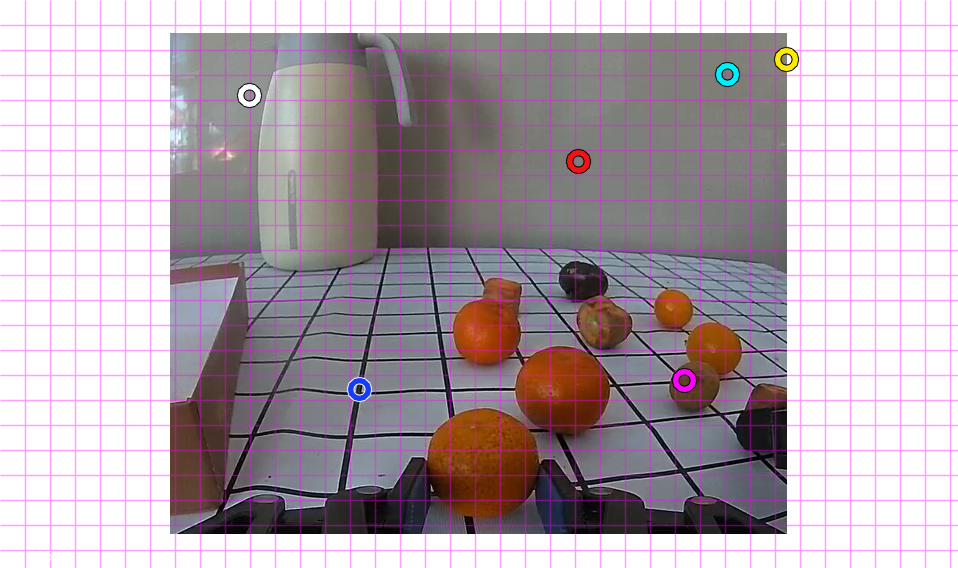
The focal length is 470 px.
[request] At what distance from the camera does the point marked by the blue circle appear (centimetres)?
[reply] 24.1 cm.
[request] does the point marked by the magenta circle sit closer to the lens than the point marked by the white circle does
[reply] Yes.
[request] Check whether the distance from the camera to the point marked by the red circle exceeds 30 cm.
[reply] Yes.
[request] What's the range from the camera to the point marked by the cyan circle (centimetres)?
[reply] 61.1 cm.
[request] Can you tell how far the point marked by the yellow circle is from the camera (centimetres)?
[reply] 61.1 cm.
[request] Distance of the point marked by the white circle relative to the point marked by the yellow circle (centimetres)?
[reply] 82.7 cm.
